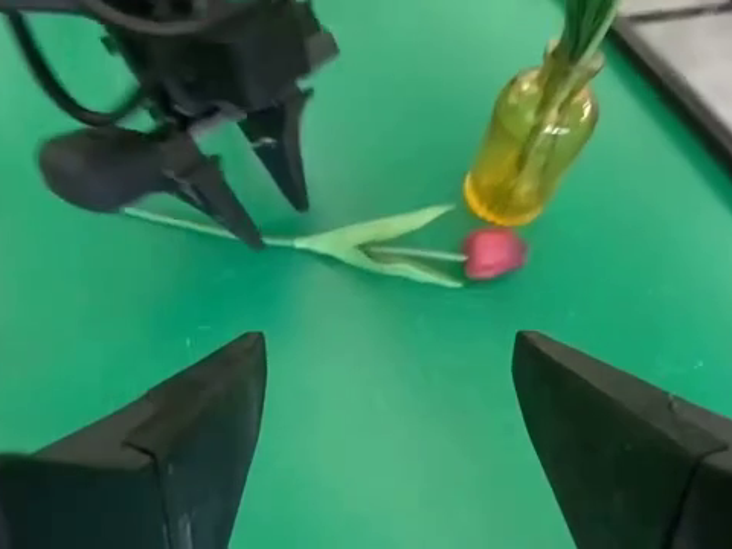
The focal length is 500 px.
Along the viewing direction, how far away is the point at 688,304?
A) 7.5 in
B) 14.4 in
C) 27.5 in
B
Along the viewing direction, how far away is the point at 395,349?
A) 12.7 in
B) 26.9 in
A
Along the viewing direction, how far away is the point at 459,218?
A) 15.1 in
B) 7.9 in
A
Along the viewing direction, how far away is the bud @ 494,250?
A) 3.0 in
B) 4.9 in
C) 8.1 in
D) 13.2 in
D
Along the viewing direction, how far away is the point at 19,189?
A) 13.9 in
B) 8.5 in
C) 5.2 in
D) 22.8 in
A
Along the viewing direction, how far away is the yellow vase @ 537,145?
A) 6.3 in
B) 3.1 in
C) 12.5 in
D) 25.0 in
C
